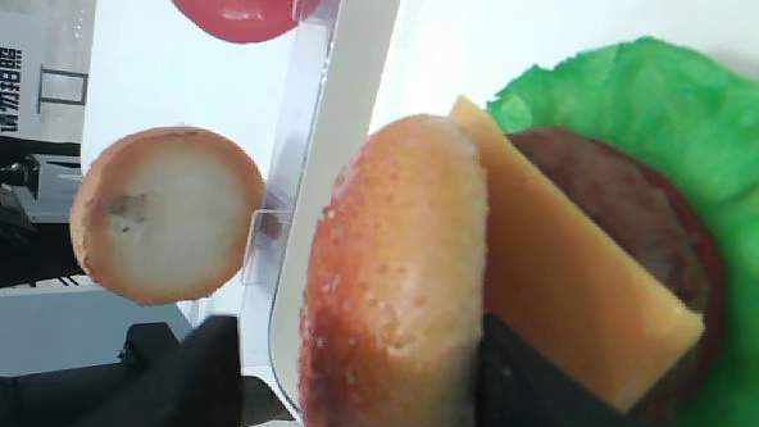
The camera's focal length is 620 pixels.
forward reach from fingertips to the meat patty at x=609, y=187	2.4cm
side shift to align with the meat patty at x=609, y=187	right: 5.6cm
Wrist-cam up/down from the gripper's centerline toward the meat patty at x=609, y=187	up
